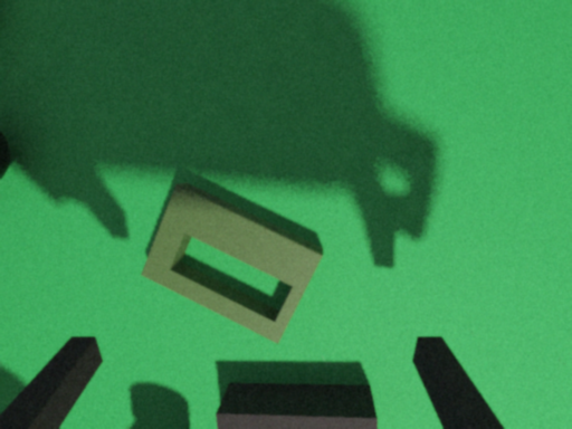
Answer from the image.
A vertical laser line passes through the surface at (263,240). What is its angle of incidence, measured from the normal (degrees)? 0 deg
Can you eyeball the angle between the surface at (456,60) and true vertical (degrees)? 90 deg
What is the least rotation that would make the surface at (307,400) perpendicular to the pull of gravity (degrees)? 90 deg
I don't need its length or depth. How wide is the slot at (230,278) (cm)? 1.9 centimetres
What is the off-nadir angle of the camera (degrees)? 11 deg
